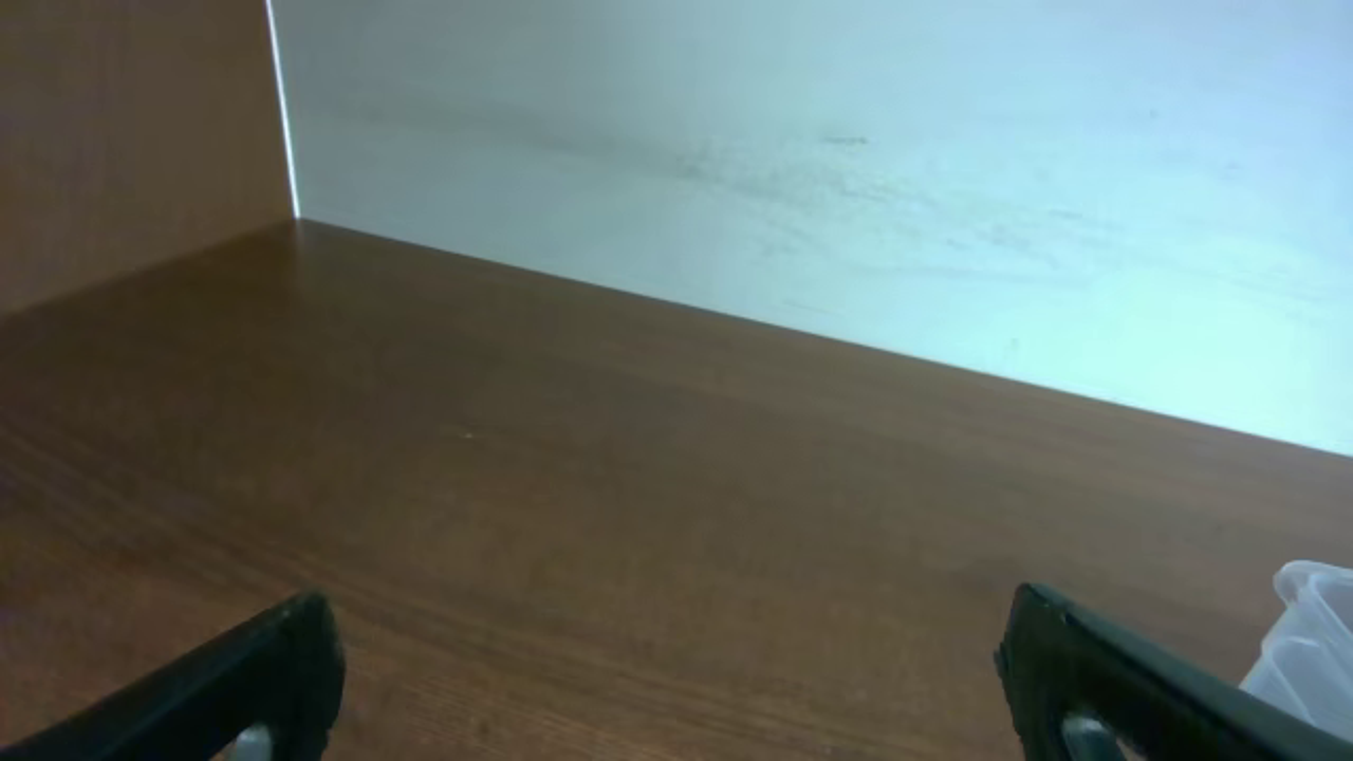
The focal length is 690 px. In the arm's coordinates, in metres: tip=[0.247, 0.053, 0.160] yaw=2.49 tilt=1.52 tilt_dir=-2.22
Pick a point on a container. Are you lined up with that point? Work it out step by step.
Container: at (1299, 679)
Going straight down, the gripper lands: below the picture
Error right in the picture ≈ 0.234 m
Error up in the picture ≈ 0.093 m
Picture right, in the arm's axes = (cos(yaw), sin(yaw)) = (cos(2.49), sin(2.49)) = (-0.795, 0.606)
Picture up, in the arm's axes = (-sin(yaw), cos(yaw)) = (-0.606, -0.795)
Move = error right × picture right + error up × picture up = 0.234 × (-0.795, 0.606) + 0.093 × (-0.606, -0.795) = (-0.242, 0.068) m
Target = tip + move = (0.247, 0.053) + (-0.242, 0.068) = (0.005, 0.121) m
Distance to move = √((-0.242)² + 0.068²) = 0.251 m
Lined up (within 0.02 m)? 0.251 ≥ 0.02, so no
